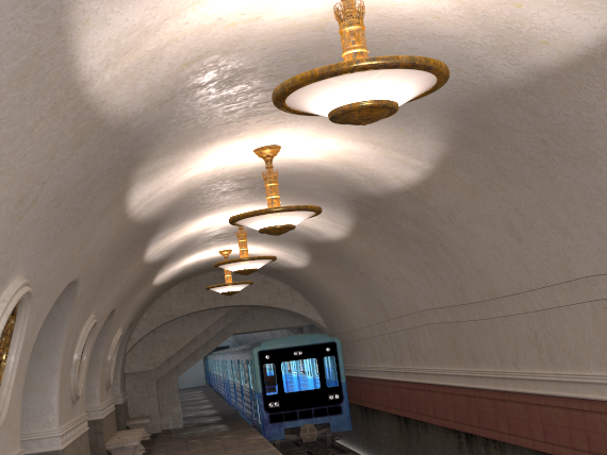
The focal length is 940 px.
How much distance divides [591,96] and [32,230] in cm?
409

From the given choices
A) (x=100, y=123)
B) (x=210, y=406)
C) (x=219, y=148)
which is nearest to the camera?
(x=100, y=123)

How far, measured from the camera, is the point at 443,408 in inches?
593

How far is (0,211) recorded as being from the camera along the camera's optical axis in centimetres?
567

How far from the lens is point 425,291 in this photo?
14.3m

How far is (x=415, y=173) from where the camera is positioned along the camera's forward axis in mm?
10388

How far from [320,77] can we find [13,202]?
220 cm

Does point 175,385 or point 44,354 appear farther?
point 175,385

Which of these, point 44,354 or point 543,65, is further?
point 44,354

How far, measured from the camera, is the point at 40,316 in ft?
29.0

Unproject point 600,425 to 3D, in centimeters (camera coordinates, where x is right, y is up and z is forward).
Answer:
(294, -198, 948)

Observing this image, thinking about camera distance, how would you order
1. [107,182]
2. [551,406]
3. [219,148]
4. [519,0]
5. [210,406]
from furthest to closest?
[210,406] → [551,406] → [219,148] → [107,182] → [519,0]

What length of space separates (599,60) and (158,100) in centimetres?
303

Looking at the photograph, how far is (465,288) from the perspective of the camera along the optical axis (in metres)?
12.5

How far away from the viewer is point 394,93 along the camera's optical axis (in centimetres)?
517

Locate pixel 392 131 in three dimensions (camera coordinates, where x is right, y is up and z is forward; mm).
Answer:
(862, 936, 9233)

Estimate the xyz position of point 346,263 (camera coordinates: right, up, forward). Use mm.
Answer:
(781, -650, 17204)

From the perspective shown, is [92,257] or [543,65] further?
[92,257]

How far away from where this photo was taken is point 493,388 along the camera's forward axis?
12.4m

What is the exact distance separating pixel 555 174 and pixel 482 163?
958mm

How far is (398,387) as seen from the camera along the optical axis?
18013mm

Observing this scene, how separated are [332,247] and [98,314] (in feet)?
15.1

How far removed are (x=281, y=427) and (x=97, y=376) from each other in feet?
20.9
